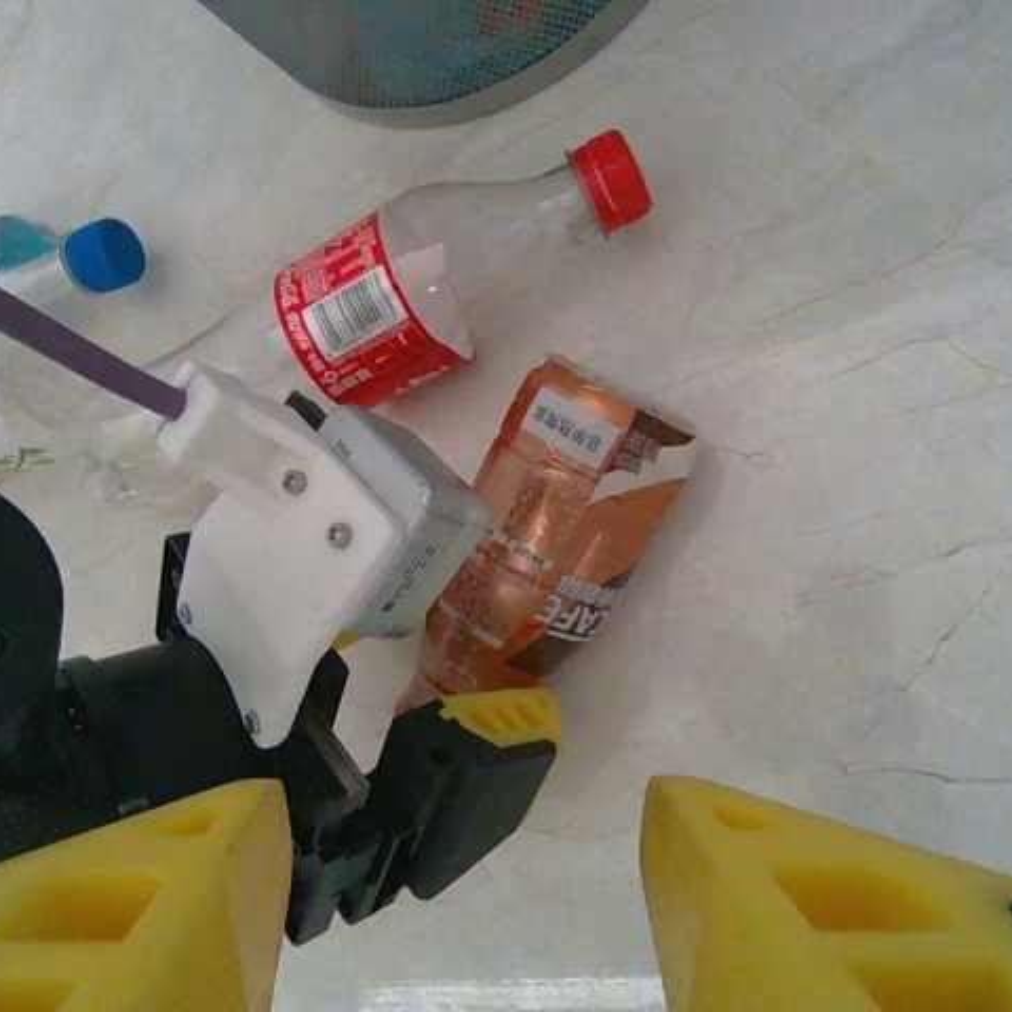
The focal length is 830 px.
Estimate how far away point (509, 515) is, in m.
0.25
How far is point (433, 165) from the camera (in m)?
0.34
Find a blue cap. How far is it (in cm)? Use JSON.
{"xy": [106, 254], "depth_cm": 36.6}
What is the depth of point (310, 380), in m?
0.31
